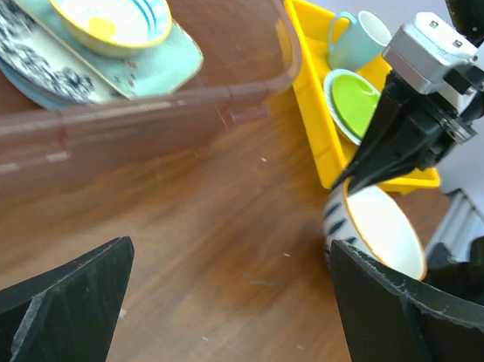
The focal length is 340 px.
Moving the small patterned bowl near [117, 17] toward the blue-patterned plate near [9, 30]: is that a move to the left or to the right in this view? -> Left.
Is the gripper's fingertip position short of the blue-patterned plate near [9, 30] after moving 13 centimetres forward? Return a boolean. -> True
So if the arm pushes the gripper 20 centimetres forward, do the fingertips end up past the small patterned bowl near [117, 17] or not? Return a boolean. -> False
